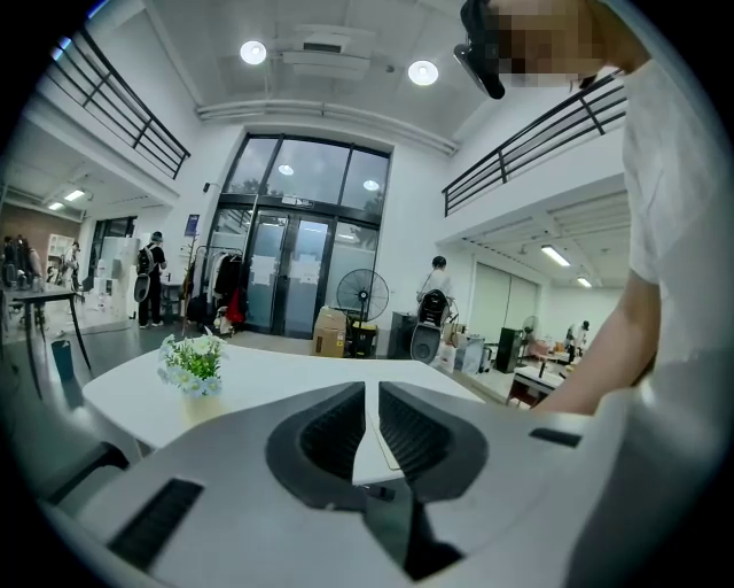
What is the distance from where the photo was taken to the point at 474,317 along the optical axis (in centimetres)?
384.0

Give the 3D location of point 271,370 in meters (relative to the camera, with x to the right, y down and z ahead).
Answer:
(-0.372, 0.286, 0.577)

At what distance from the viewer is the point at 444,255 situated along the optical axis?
11.501 ft

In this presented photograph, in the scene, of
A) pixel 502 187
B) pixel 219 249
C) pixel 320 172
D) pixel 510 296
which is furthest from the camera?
pixel 510 296

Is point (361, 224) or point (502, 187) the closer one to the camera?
point (502, 187)

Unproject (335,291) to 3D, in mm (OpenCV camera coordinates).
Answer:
(-664, -89, 3393)

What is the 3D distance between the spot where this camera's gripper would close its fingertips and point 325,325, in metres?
2.64

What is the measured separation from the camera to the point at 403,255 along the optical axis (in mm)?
3345

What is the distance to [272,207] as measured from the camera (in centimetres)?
304.2

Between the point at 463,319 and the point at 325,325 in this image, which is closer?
the point at 325,325

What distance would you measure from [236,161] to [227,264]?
2704 millimetres

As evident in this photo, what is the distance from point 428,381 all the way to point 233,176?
504.4 centimetres

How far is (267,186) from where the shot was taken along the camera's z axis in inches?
119.18

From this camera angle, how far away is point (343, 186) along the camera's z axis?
332.3 centimetres

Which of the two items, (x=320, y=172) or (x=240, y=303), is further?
(x=320, y=172)

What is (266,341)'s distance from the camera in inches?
108.17

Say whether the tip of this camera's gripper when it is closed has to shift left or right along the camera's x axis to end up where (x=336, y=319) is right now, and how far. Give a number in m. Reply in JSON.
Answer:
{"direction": "left", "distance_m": 0.557}

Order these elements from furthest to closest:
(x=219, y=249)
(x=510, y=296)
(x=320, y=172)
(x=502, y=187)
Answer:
(x=510, y=296) → (x=320, y=172) → (x=219, y=249) → (x=502, y=187)

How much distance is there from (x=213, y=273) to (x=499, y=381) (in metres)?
5.52

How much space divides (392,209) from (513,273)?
12.703 ft

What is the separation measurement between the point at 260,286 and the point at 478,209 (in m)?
4.12

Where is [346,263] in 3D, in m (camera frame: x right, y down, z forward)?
(-0.440, -0.647, 3.418)

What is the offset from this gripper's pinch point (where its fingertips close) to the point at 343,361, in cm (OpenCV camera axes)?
(-13.2, 26.9, 70.1)

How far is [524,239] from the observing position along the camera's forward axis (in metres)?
2.64

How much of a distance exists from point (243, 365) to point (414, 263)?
329.7 cm

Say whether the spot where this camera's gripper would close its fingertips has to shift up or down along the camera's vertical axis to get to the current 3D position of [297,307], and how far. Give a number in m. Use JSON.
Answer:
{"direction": "down", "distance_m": 0.176}

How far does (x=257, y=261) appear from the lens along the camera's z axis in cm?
305.6
